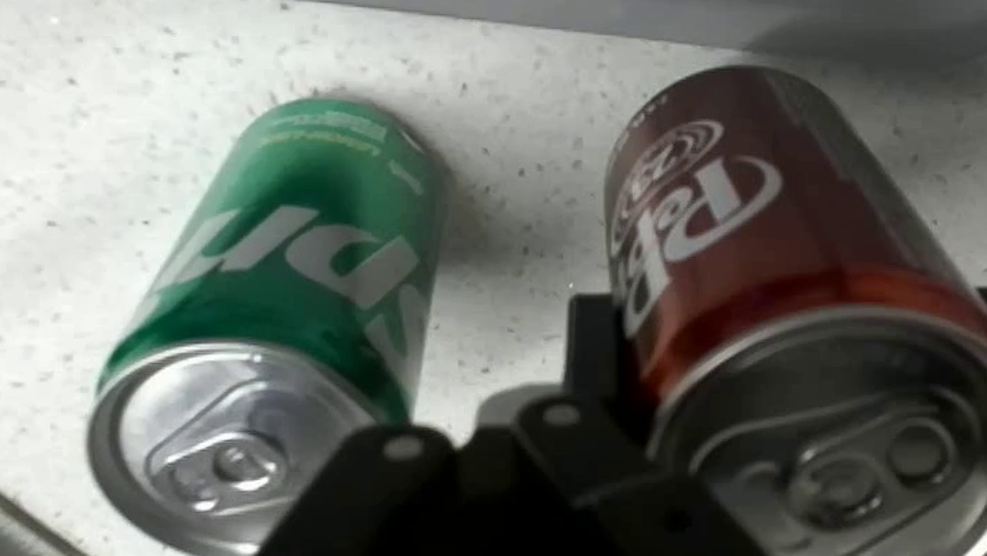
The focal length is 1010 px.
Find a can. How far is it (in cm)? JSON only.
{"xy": [263, 359], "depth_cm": 17.1}
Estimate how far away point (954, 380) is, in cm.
13.5
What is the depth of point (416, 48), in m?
0.253
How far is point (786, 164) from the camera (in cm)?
16.5
